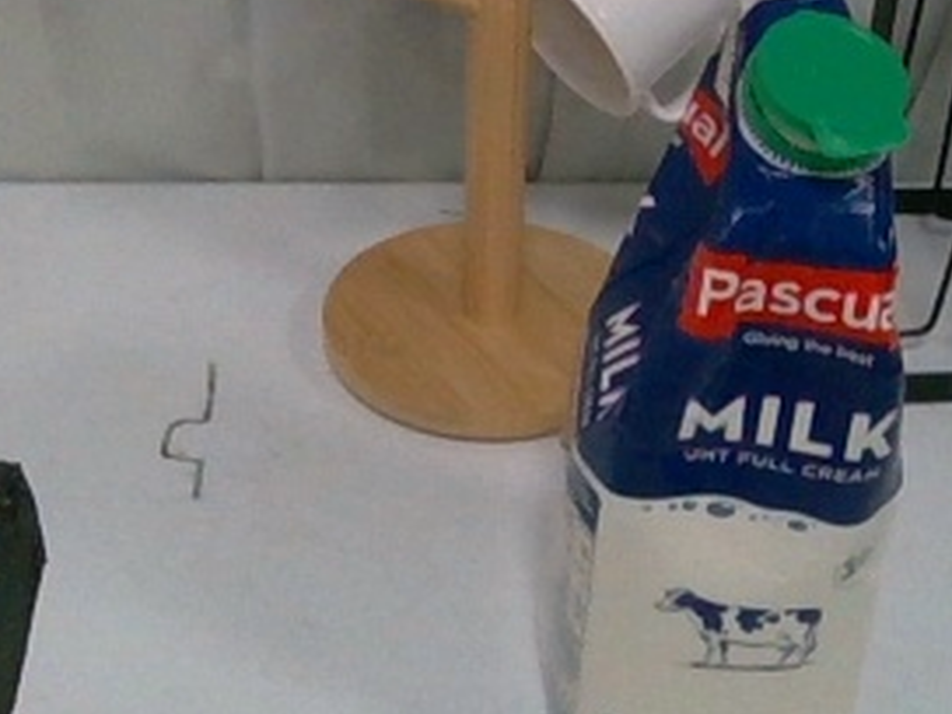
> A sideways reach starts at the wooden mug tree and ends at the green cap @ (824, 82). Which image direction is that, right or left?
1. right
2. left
1
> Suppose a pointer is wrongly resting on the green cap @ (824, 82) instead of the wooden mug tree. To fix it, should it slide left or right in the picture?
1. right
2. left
2
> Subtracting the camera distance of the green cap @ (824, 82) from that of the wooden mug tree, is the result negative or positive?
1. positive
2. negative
1
